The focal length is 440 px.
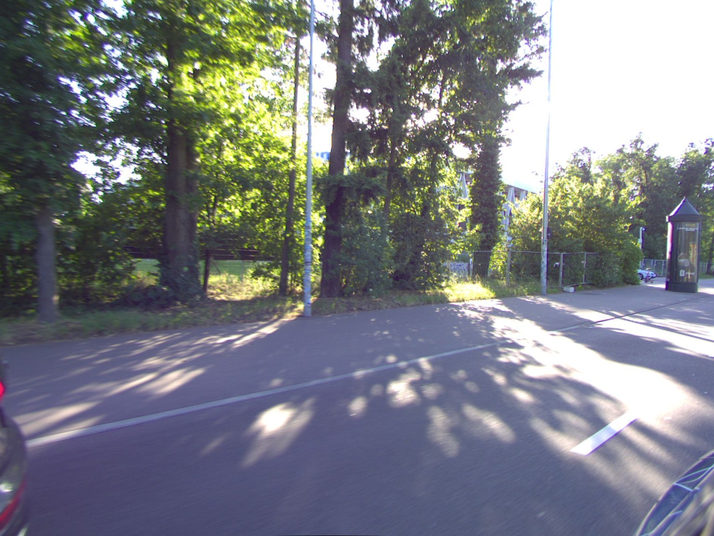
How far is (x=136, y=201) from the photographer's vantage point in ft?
43.5

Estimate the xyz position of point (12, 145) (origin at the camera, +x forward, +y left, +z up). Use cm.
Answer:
(752, 614, 210)

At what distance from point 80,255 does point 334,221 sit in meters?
7.33

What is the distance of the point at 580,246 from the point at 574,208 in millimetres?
3574

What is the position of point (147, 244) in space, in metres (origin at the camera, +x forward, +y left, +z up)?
(13.61, 6.61, 0.72)

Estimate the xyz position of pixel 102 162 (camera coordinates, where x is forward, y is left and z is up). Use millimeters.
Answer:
(12294, 7317, 2926)

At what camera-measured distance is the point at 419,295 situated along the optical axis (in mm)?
16408

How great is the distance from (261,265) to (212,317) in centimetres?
627

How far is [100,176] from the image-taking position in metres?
12.8

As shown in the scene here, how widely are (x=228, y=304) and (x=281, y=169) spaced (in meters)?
6.23

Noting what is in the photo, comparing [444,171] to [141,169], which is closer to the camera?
[141,169]

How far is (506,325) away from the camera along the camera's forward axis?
11.1 m

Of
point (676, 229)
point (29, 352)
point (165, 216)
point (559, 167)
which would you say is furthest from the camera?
point (559, 167)

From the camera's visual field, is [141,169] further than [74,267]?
Yes

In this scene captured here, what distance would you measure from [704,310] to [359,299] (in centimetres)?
1163

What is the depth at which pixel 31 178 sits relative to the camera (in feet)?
25.5

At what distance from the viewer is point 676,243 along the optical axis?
89.8 ft

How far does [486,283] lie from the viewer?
22658 mm

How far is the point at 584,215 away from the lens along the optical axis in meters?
28.7

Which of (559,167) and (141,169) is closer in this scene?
(141,169)

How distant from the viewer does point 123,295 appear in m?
11.3

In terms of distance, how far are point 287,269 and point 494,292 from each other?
29.4 ft

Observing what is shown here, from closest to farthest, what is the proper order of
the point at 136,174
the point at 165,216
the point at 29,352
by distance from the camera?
1. the point at 29,352
2. the point at 165,216
3. the point at 136,174
